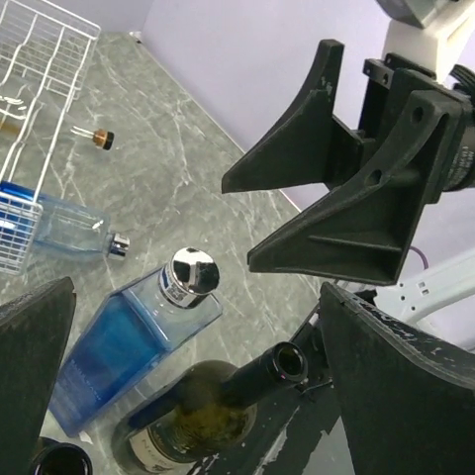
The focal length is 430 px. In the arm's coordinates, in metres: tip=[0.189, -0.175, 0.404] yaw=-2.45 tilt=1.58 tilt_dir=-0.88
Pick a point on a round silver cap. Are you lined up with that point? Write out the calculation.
Round silver cap: at (191, 271)
Spot straight below the gripper: below the image
Offset right in the image: about 0.034 m
Offset up in the image: about 0.071 m
Image right, in the arm's axes = (cos(yaw), sin(yaw)) = (cos(-2.45), sin(-2.45)) = (-0.770, -0.638)
Image up, in the arm's axes = (-sin(yaw), cos(yaw)) = (0.638, -0.770)
Move = offset right * image right + offset up * image up = 0.034 * (-0.770, -0.638) + 0.071 * (0.638, -0.770) = (0.019, -0.076) m
Target = tip + move = (0.189, -0.175) + (0.019, -0.076) = (0.208, -0.251) m
Distance to move = sqrt(0.019^2 + (-0.076)^2) = 0.078 m
Lined up (within 0.02 m)? 0.078 >= 0.02, so no
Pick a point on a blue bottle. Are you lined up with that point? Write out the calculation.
Blue bottle: at (150, 316)
Spot straight below the gripper: below the image
Offset right in the image: about 0.025 m
Offset up in the image: about 0.056 m
Image right, in the arm's axes = (cos(yaw), sin(yaw)) = (cos(-2.45), sin(-2.45)) = (-0.770, -0.638)
Image up, in the arm's axes = (-sin(yaw), cos(yaw)) = (0.638, -0.770)
Move = offset right * image right + offset up * image up = 0.025 * (-0.770, -0.638) + 0.056 * (0.638, -0.770) = (0.016, -0.059) m
Target = tip + move = (0.189, -0.175) + (0.016, -0.059) = (0.205, -0.234) m
Distance to move = sqrt(0.016^2 + (-0.059)^2) = 0.061 m
Lined up (within 0.02 m)? 0.061 >= 0.02, so no
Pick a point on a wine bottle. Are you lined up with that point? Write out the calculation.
Wine bottle: at (191, 421)
Spot straight below the gripper: below the image
Offset right in the image: about 0.096 m
Offset up in the image: about 0.024 m
Image right, in the arm's axes = (cos(yaw), sin(yaw)) = (cos(-2.45), sin(-2.45)) = (-0.770, -0.638)
Image up, in the arm's axes = (-sin(yaw), cos(yaw)) = (0.638, -0.770)
Move = offset right * image right + offset up * image up = 0.096 * (-0.770, -0.638) + 0.024 * (0.638, -0.770) = (-0.059, -0.080) m
Target = tip + move = (0.189, -0.175) + (-0.059, -0.080) = (0.130, -0.255) m
Distance to move = sqrt((-0.059)^2 + (-0.080)^2) = 0.099 m
Lined up (within 0.02 m)? 0.099 >= 0.02, so no
